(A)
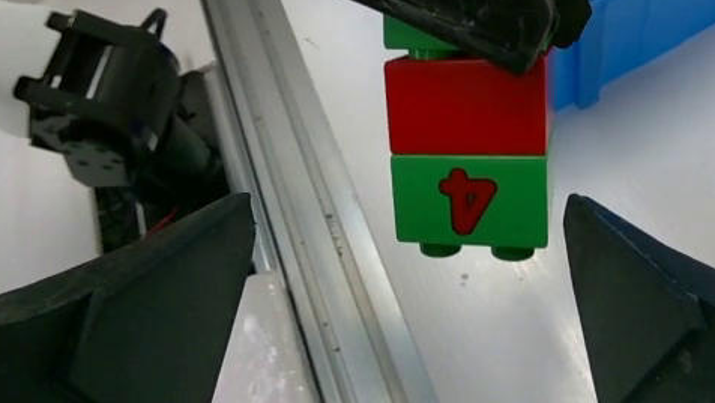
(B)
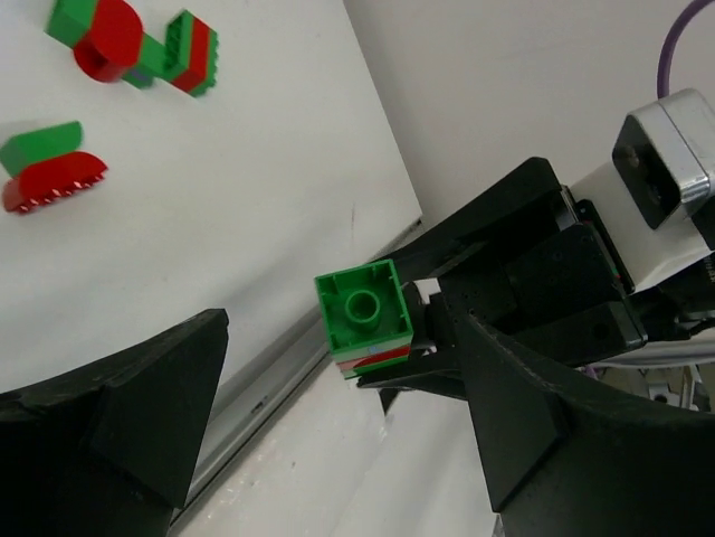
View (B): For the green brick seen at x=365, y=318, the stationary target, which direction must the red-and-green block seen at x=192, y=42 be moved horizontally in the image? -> Right
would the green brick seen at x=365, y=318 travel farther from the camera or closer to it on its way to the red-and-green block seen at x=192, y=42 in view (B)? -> Farther
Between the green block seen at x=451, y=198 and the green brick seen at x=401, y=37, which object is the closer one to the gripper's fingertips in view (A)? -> The green block
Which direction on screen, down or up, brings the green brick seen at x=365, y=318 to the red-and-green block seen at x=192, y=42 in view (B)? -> Up
